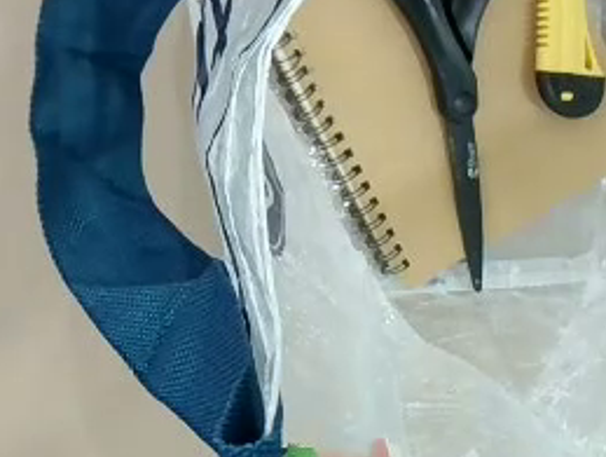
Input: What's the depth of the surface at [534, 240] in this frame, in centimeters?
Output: 40.3
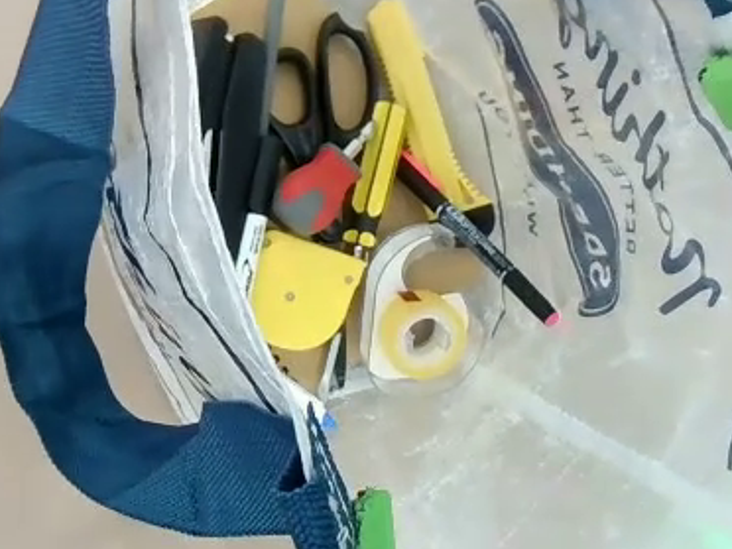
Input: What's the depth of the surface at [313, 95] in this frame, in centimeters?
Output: 37.2
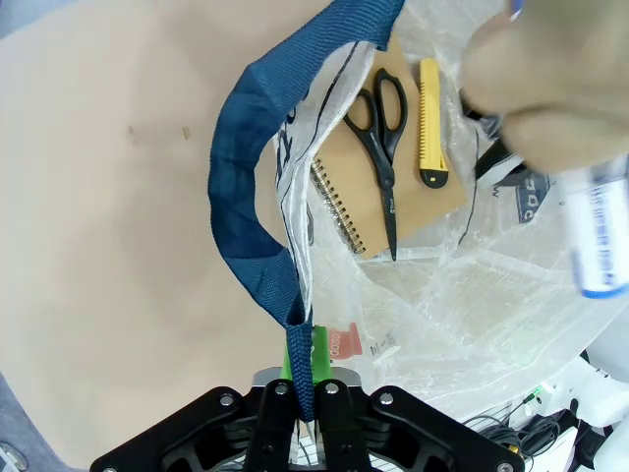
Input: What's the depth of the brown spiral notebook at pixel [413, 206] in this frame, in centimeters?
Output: 38.2
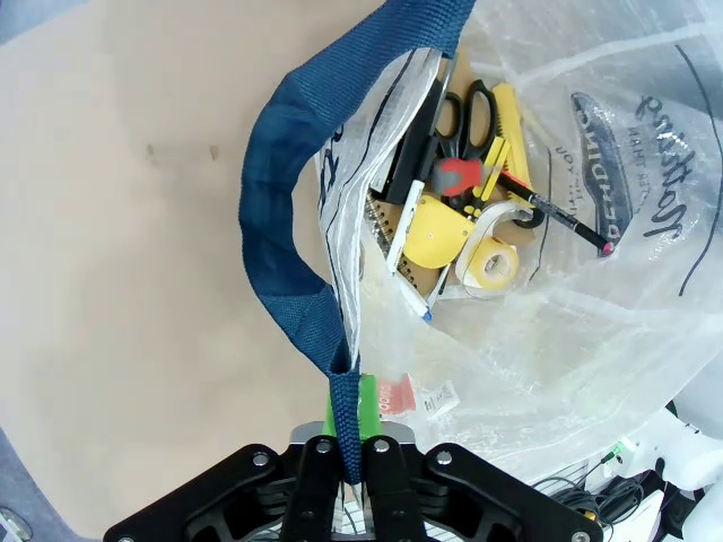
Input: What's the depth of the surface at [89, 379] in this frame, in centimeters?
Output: 34.5
